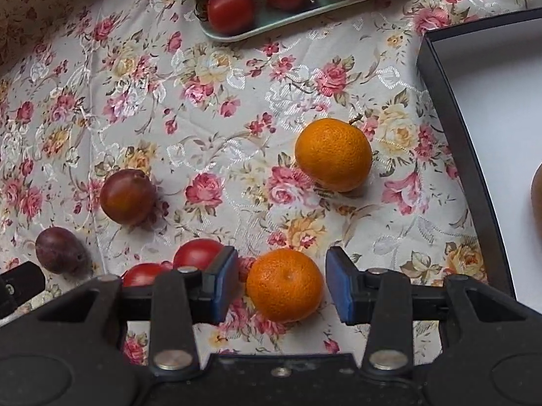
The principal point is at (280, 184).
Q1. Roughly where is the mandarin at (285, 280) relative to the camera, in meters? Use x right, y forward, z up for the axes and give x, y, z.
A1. (0.001, 0.182, -0.059)

